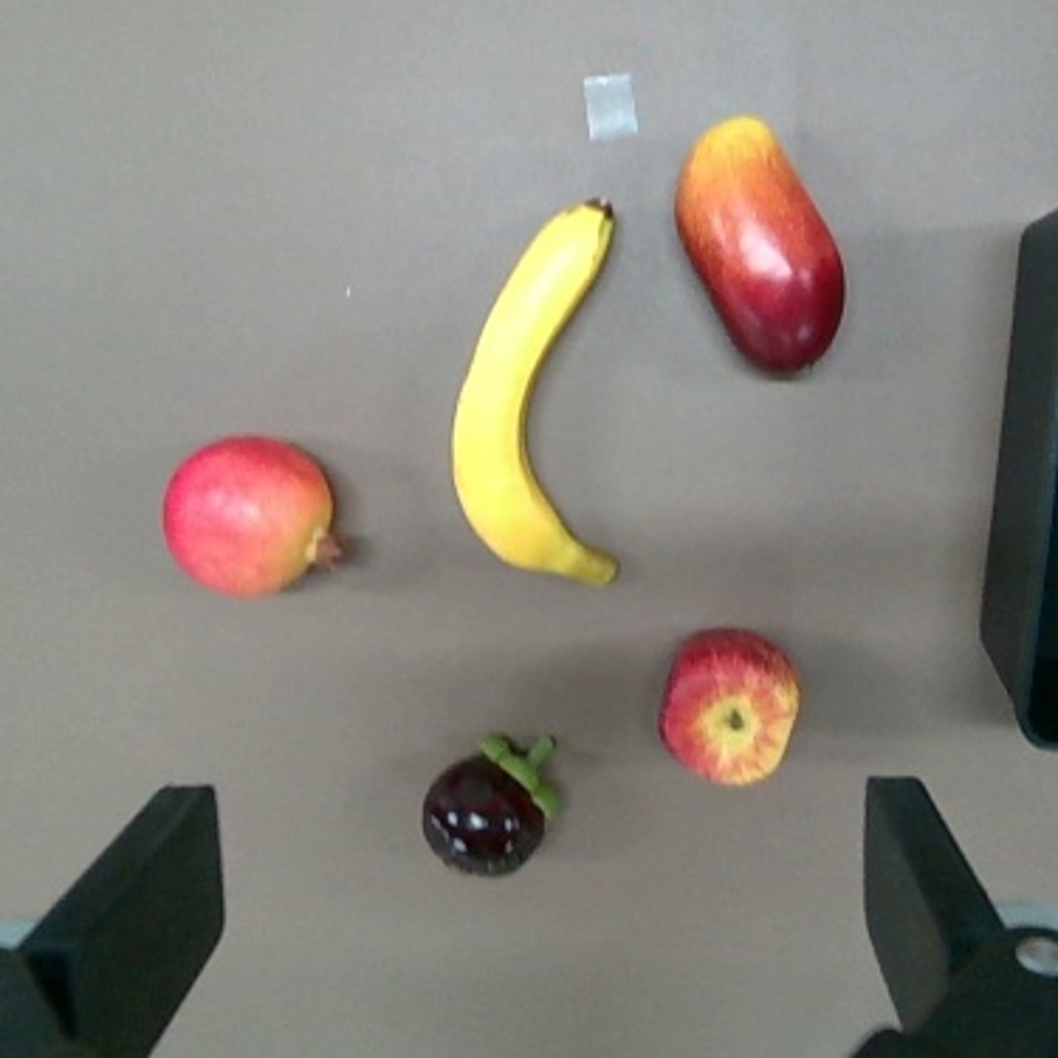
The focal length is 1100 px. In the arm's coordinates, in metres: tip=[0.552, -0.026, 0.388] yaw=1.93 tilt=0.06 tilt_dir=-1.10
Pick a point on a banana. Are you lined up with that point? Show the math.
Banana: pixel (512, 396)
Going straight down, the gripper lands at: (647, 441)
Gap right in the image ~ -0.062 m
Gap up in the image ~ 0.028 m
Image right, in the arm's axes = (cos(yaw), sin(yaw)) = (cos(1.93), sin(1.93)) = (-0.352, 0.936)
Image up, in the arm's axes = (-sin(yaw), cos(yaw)) = (-0.936, -0.352)
Move = gap right * image right + gap up * image up = -0.062 * (-0.352, 0.936) + 0.028 * (-0.936, -0.352) = (-0.004, -0.068) m
New position = tip + move = (0.552, -0.026) + (-0.004, -0.068) = (0.548, -0.094) m
Distance to move = sqrt((-0.004)**2 + (-0.068)**2) = 0.068 m
Lined up (within 0.02 m)? 0.068 >= 0.02, so no
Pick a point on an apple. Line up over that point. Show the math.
Apple: pixel (729, 703)
Going straight down, the gripper lands at: (647, 441)
Gap right in the image ~ 0.038 m
Gap up in the image ~ -0.114 m
Image right, in the arm's axes = (cos(yaw), sin(yaw)) = (cos(1.93), sin(1.93)) = (-0.352, 0.936)
Image up, in the arm's axes = (-sin(yaw), cos(yaw)) = (-0.936, -0.352)
Move = gap right * image right + gap up * image up = 0.038 * (-0.352, 0.936) + (-0.114) * (-0.936, -0.352) = (0.093, 0.076) m
New position = tip + move = (0.552, -0.026) + (0.093, 0.076) = (0.645, 0.050) m
Distance to move = sqrt(0.093**2 + 0.076**2) = 0.120 m
Already lined up (within 0.02 m)? 0.120 >= 0.02, so no
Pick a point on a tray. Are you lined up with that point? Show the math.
Tray: pixel (1031, 444)
Going straight down, the gripper lands at: (647, 441)
Gap right in the image ~ 0.173 m
Gap up in the image ~ 0.006 m
Image right, in the arm's axes = (cos(yaw), sin(yaw)) = (cos(1.93), sin(1.93)) = (-0.352, 0.936)
Image up, in the arm's axes = (-sin(yaw), cos(yaw)) = (-0.936, -0.352)
Move = gap right * image right + gap up * image up = 0.173 * (-0.352, 0.936) + 0.006 * (-0.936, -0.352) = (-0.067, 0.160) m
New position = tip + move = (0.552, -0.026) + (-0.067, 0.160) = (0.485, 0.134) m
Distance to move = sqrt((-0.067)**2 + 0.160**2) = 0.173 m
Lined up (within 0.02 m)? 0.173 >= 0.02, so no
